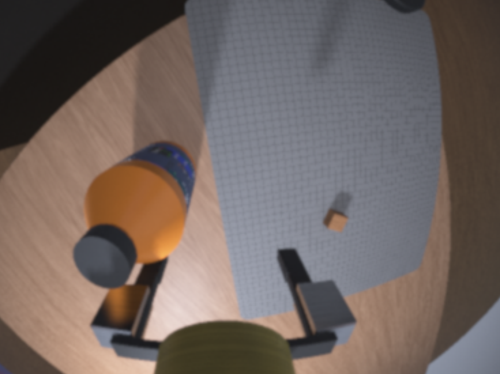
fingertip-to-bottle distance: 3.4 inches
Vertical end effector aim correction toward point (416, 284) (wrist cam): down
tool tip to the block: 6.1 inches
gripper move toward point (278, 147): right: 2.4 inches, up: 2.8 inches and forward: 3.6 inches
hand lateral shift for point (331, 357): right: 9.0 inches
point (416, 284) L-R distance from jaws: right: 14.8 inches
